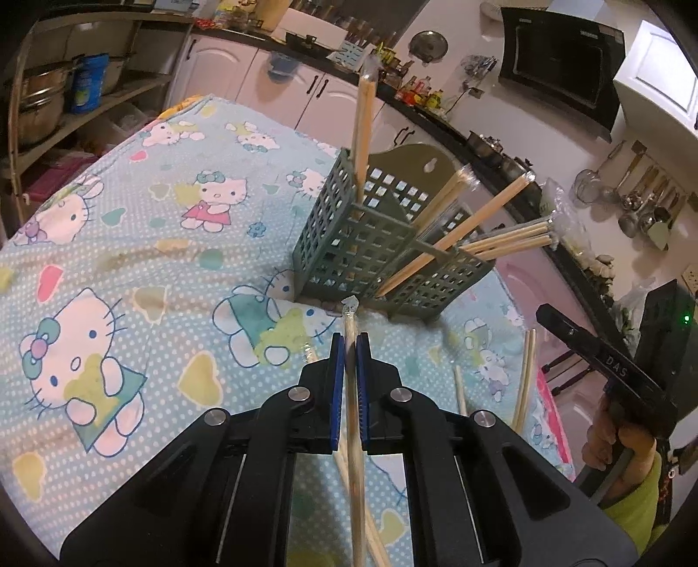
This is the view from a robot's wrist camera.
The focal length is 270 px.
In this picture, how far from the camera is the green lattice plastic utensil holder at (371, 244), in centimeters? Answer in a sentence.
The depth of the green lattice plastic utensil holder at (371, 244) is 20.8 cm.
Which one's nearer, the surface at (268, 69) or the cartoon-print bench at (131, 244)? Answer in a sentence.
Comparing how far the surface at (268, 69) and the cartoon-print bench at (131, 244) are from the camera, the nearer is the cartoon-print bench at (131, 244).
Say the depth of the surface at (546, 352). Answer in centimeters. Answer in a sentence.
The estimated depth of the surface at (546, 352) from the camera is 48.6 cm.
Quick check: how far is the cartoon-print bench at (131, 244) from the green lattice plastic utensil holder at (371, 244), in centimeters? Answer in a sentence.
In the real scene, the cartoon-print bench at (131, 244) and the green lattice plastic utensil holder at (371, 244) are separated by 20.3 cm, point to point.
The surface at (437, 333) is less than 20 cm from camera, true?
No
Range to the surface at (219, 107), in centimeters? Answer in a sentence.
Seen from the camera, the surface at (219, 107) lies at a depth of 41.2 cm.
